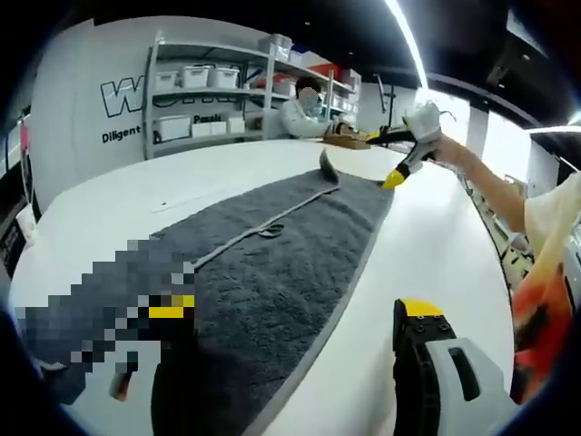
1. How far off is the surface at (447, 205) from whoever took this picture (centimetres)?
42.6 cm
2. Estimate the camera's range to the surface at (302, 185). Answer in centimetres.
40.1 cm
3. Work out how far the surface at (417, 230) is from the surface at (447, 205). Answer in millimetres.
262 mm
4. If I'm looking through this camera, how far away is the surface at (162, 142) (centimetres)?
162.1 cm
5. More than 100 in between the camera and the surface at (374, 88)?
Yes
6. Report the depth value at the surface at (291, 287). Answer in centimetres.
17.5 cm
